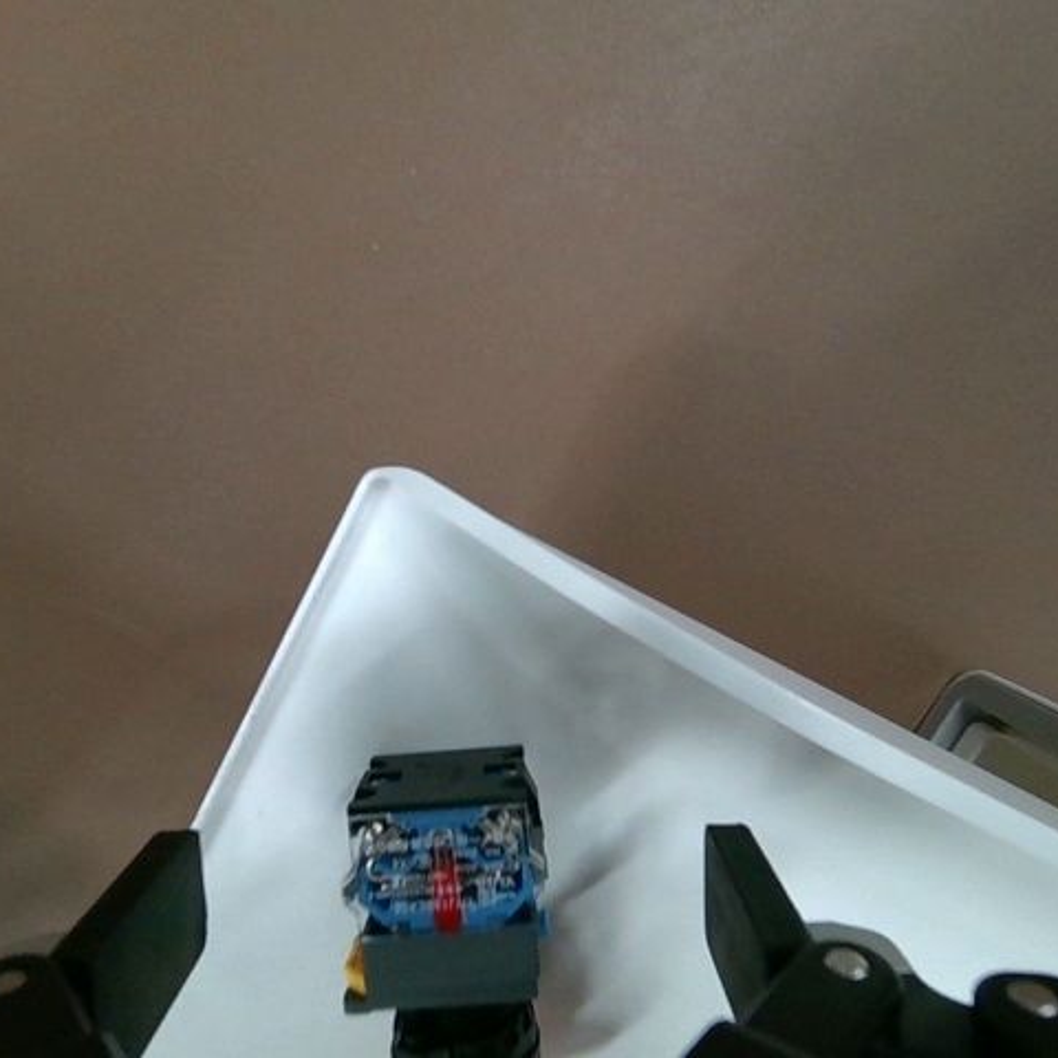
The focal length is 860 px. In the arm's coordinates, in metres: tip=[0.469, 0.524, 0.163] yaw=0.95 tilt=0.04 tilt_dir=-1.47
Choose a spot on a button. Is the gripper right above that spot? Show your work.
Button: pixel (441, 882)
Going straight down, the gripper lands at: (453, 843)
Offset right in the picture ~ -0.002 m
Offset up in the picture ~ -0.001 m
Picture right, in the arm's axes = (cos(yaw), sin(yaw)) = (cos(0.95), sin(0.95)) = (0.582, 0.813)
Picture up, in the arm's axes = (-sin(yaw), cos(yaw)) = (-0.813, 0.582)
Move = offset right * picture right + offset up * picture up = -0.002 * (0.582, 0.813) + (-0.001) * (-0.813, 0.582) = (0.000, -0.002) m
Goal = tip + move = (0.469, 0.524) + (0.000, -0.002) = (0.469, 0.522) m
Distance to move = sqrt(0.000**2 + (-0.002)**2) = 0.002 m
Lined up (within 0.02 m)? 0.002 < 0.02, so yes
